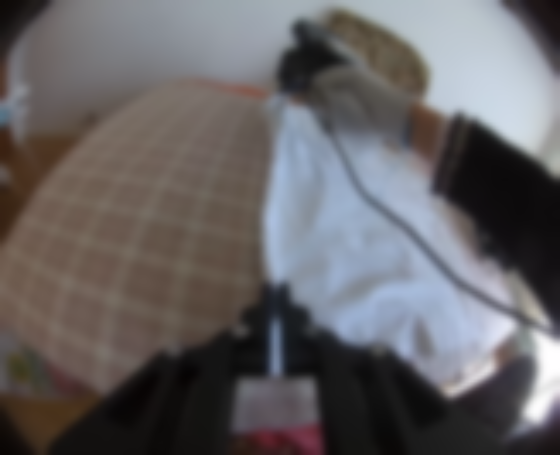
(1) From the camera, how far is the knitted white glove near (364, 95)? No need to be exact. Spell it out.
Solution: nineteen centimetres
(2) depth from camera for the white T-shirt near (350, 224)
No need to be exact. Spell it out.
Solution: twenty-four centimetres
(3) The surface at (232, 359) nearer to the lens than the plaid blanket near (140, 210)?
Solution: yes
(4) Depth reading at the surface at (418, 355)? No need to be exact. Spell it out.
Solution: fifteen centimetres
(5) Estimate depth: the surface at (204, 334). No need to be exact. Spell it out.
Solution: thirteen centimetres
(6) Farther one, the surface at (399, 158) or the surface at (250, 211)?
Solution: the surface at (399, 158)
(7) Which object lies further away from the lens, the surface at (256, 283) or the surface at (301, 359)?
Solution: the surface at (256, 283)
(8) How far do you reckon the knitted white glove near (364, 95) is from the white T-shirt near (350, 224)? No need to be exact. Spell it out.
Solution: fifteen centimetres
